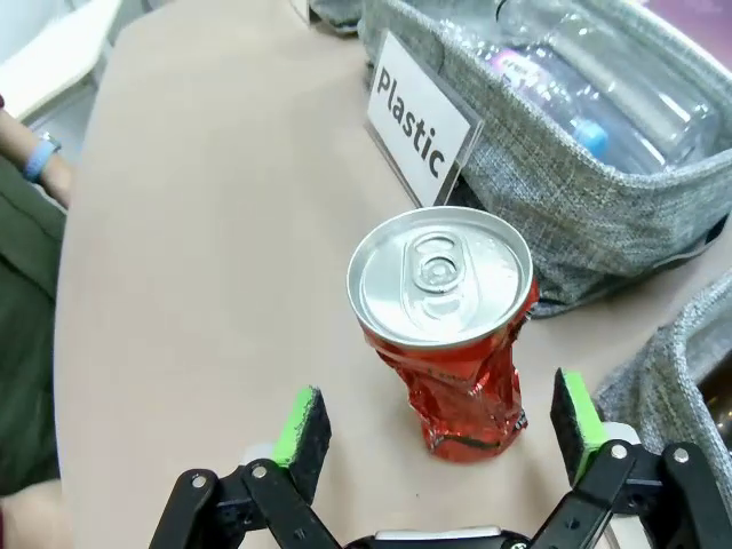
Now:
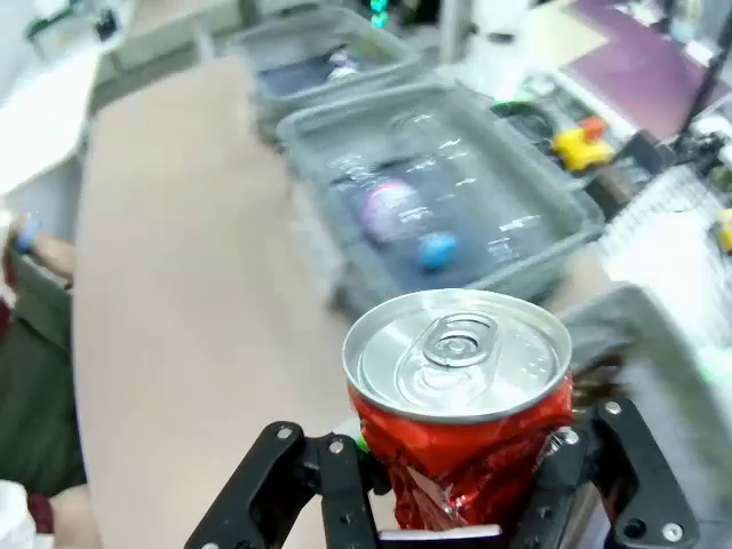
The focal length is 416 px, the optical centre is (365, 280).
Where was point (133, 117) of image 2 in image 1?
[159, 23]
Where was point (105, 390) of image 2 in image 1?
[90, 346]
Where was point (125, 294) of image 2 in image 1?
[129, 210]
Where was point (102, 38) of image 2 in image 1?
out of view
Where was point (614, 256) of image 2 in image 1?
out of view
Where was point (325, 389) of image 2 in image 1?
hidden
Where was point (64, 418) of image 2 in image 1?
[39, 386]
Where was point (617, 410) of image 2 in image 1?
on the gripper
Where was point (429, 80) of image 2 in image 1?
out of view
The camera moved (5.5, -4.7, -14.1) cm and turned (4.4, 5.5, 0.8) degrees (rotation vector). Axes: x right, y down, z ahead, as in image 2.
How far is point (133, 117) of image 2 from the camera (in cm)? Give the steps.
Match in image 1: (159, 23)
Lens distortion: too large to triangulate
Depth: about 60.1 cm
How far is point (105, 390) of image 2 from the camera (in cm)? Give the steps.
Match in image 1: (90, 346)
Lens distortion: too large to triangulate
Depth: about 35.7 cm
